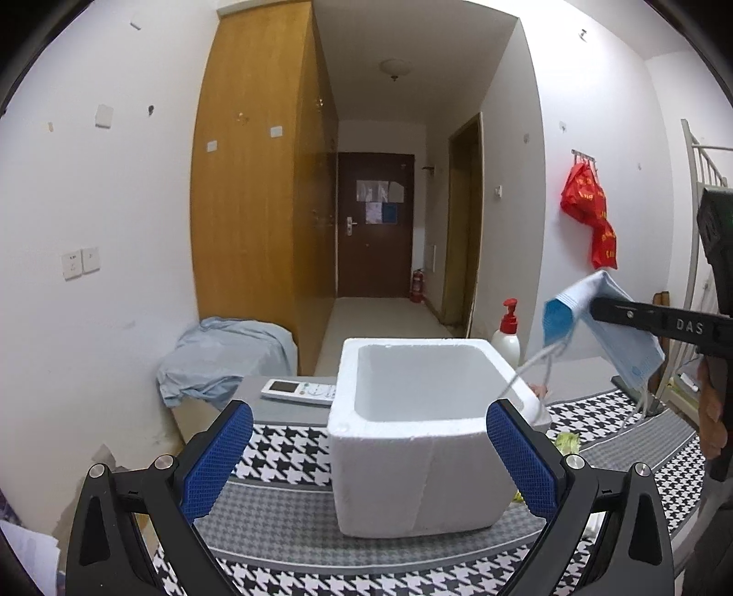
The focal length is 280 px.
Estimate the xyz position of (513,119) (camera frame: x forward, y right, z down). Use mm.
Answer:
(1267, 907, -1247)

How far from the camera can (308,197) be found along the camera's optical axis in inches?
63.68

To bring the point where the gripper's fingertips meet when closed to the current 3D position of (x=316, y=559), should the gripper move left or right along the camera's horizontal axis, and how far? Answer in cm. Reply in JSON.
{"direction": "left", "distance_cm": 5.2}

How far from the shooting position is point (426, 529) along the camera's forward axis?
0.223 m

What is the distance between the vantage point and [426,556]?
207 millimetres

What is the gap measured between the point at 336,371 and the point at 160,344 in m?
1.278

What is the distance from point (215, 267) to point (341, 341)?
1462 millimetres

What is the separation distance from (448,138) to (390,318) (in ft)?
6.987

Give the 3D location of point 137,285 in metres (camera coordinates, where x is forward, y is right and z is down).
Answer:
(0.852, -0.936, -0.136)

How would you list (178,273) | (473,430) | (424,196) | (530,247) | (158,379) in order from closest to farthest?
(473,430) → (158,379) → (178,273) → (530,247) → (424,196)

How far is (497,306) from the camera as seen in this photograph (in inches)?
70.47

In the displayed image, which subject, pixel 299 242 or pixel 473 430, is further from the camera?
pixel 299 242

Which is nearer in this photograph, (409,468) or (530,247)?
(409,468)

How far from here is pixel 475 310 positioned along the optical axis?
2165 millimetres

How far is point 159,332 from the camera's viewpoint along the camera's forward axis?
1015 millimetres

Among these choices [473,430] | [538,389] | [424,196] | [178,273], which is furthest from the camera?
[424,196]

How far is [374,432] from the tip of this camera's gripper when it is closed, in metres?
0.068

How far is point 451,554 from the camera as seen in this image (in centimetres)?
20.6

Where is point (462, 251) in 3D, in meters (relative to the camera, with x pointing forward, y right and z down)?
(2.734, 0.960, -0.693)

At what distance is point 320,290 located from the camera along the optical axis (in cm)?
233.5

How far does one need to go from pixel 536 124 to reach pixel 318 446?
68.31 inches

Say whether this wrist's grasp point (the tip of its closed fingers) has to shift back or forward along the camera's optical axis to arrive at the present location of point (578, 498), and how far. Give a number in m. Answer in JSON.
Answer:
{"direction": "back", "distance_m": 0.084}

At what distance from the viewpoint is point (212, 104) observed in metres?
1.004

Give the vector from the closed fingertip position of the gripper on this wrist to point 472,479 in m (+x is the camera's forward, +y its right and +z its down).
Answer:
(0.065, 0.086, 0.098)

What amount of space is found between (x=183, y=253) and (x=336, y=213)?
8.910 ft

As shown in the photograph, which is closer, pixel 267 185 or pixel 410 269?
pixel 267 185

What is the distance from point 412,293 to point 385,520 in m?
3.708
